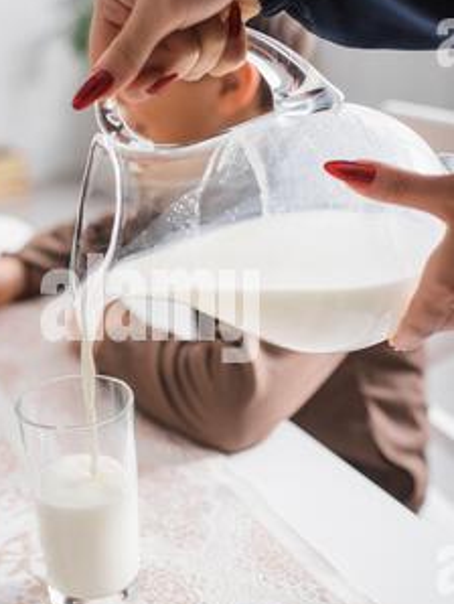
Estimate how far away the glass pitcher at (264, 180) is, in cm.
65.6
